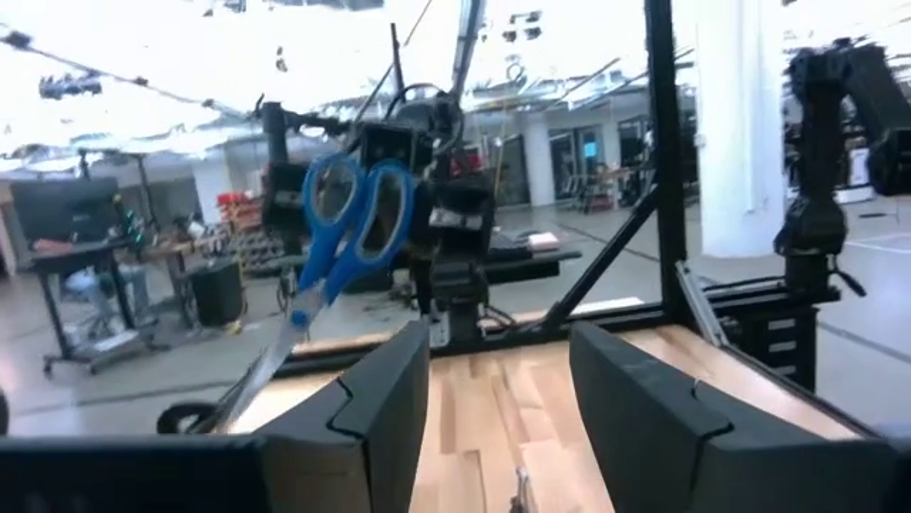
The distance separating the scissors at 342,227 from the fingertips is 168 millimetres.
